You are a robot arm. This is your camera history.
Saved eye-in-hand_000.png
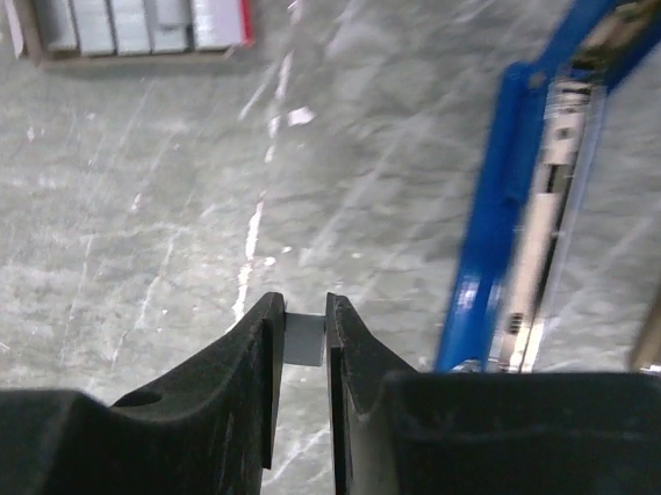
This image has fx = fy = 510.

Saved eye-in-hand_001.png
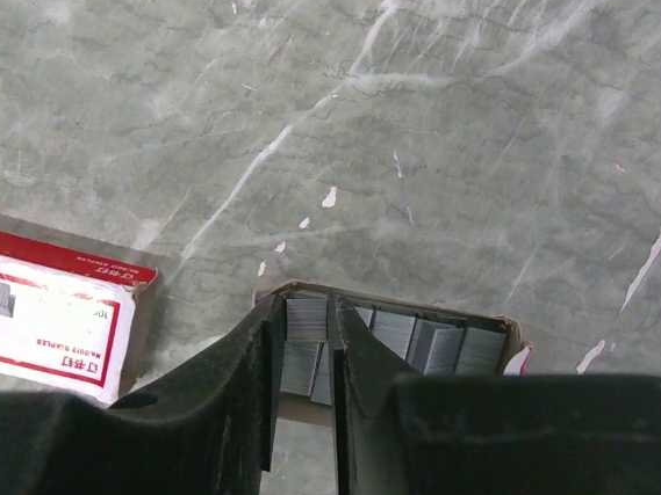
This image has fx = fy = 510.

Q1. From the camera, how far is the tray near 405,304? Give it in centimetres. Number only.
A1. 16.1

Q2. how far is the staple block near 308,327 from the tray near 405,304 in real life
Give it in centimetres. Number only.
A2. 3.1

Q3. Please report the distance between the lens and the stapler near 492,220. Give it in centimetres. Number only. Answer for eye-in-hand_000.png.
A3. 19.6

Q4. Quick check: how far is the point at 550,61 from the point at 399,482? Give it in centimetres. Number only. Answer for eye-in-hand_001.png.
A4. 14.4

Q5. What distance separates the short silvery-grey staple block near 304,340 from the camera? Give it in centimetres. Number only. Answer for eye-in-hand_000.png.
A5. 15.7

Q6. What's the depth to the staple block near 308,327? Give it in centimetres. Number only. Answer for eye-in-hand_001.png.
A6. 16.0

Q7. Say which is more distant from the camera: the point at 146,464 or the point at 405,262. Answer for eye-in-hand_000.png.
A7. point at 405,262

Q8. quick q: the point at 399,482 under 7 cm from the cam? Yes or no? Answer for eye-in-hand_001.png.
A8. Yes

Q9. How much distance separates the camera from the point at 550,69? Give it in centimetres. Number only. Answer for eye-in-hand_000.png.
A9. 16.1

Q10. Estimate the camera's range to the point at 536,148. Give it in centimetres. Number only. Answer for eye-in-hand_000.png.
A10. 17.0

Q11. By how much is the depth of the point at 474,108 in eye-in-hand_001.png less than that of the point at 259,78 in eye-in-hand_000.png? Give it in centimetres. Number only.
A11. 4.1

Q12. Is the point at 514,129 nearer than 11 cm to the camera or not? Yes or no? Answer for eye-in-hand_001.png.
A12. No

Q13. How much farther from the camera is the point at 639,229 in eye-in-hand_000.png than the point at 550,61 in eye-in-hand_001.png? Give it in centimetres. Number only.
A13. 6.2

